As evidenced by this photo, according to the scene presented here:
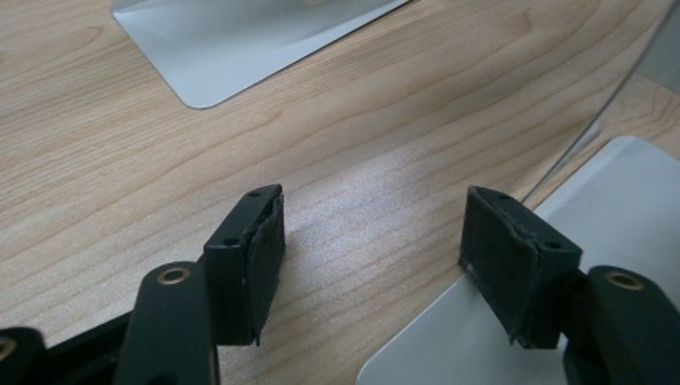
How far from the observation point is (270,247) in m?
0.08

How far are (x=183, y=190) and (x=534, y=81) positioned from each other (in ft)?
0.48

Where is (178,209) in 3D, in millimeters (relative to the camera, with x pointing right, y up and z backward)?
(-53, -6, -116)

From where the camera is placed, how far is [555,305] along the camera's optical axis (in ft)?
0.22

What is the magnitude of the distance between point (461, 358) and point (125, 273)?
0.330ft

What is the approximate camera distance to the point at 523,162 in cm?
12.6

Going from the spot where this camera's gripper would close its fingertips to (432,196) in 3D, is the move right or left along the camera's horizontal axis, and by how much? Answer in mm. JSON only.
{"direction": "right", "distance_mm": 21}

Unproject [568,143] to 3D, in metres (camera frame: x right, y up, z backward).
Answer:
(0.087, 0.018, -0.130)

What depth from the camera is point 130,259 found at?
10.7 cm

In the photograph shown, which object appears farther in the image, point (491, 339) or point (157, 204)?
point (157, 204)

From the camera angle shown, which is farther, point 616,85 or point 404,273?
point 616,85

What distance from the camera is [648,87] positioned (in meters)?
0.14

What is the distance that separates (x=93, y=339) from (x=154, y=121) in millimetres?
96

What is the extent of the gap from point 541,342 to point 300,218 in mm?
73

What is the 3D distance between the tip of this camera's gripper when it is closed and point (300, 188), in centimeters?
2.6

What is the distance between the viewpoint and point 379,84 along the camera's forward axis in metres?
0.15

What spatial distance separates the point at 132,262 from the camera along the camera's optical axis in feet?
0.35

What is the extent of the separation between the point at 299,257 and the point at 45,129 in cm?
11.3

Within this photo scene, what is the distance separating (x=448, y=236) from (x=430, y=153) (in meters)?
0.03

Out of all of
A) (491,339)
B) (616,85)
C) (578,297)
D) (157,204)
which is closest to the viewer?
(578,297)

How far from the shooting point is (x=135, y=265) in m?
0.11

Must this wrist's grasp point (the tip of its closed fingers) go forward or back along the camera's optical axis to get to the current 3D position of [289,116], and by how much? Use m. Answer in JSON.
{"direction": "forward", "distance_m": 0.024}

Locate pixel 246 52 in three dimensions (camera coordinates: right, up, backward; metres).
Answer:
(-0.041, 0.062, -0.154)

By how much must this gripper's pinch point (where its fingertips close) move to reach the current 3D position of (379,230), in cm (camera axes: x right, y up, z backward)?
(0.2, -0.6, 0.0)

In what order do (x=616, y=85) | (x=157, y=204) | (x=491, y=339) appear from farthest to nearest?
(x=616, y=85) > (x=157, y=204) > (x=491, y=339)

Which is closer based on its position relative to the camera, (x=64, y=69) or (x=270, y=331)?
(x=270, y=331)

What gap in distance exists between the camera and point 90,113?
0.14 metres
